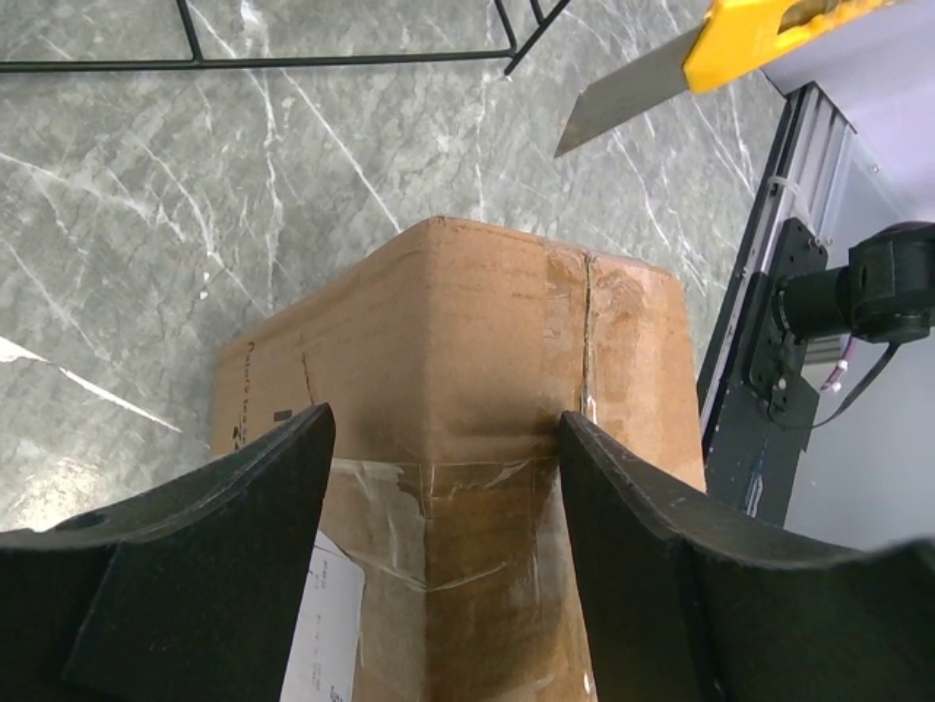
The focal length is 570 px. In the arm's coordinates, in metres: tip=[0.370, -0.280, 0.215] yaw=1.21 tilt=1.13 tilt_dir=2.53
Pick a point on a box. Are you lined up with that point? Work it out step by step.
Box: pixel (449, 350)
Where the gripper would land if lowered vertically: (442, 422)
Error right in the image ≈ -0.009 m
Error up in the image ≈ 0.015 m
Image right, in the arm's axes = (cos(yaw), sin(yaw)) = (cos(1.21), sin(1.21)) = (0.353, 0.936)
Image up, in the arm's axes = (-sin(yaw), cos(yaw)) = (-0.936, 0.353)
Move = error right × image right + error up × image up = -0.009 × (0.353, 0.936) + 0.015 × (-0.936, 0.353) = (-0.017, -0.003) m
New position = tip + move = (0.370, -0.280) + (-0.017, -0.003) = (0.353, -0.283) m
Distance to move = √((-0.017)² + (-0.003)²) = 0.017 m
Lined up (within 0.02 m)? 0.017 < 0.02, so yes
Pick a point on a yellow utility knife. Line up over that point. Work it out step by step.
Yellow utility knife: pixel (741, 35)
Where the gripper would land if lowered vertically: (442, 422)
Error right in the image ≈ 0.025 m
Error up in the image ≈ 0.069 m
Image right, in the arm's axes = (cos(yaw), sin(yaw)) = (cos(1.21), sin(1.21)) = (0.353, 0.936)
Image up, in the arm's axes = (-sin(yaw), cos(yaw)) = (-0.936, 0.353)
Move = error right × image right + error up × image up = 0.025 × (0.353, 0.936) + 0.069 × (-0.936, 0.353) = (-0.056, 0.048) m
New position = tip + move = (0.370, -0.280) + (-0.056, 0.048) = (0.314, -0.232) m
Distance to move = √((-0.056)² + 0.048²) = 0.074 m
Already lined up (within 0.02 m)? 0.074 ≥ 0.02, so no
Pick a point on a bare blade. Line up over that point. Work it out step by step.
Bare blade: pixel (647, 81)
Where the gripper would land if lowered vertically: (442, 422)
Error right in the image ≈ 0.016 m
Error up in the image ≈ 0.066 m
Image right, in the arm's axes = (cos(yaw), sin(yaw)) = (cos(1.21), sin(1.21)) = (0.353, 0.936)
Image up, in the arm's axes = (-sin(yaw), cos(yaw)) = (-0.936, 0.353)
Move = error right × image right + error up × image up = 0.016 × (0.353, 0.936) + 0.066 × (-0.936, 0.353) = (-0.056, 0.038) m
New position = tip + move = (0.370, -0.280) + (-0.056, 0.038) = (0.314, -0.242) m
Distance to move = √((-0.056)² + 0.038²) = 0.068 m
Already lined up (within 0.02 m)? 0.068 ≥ 0.02, so no
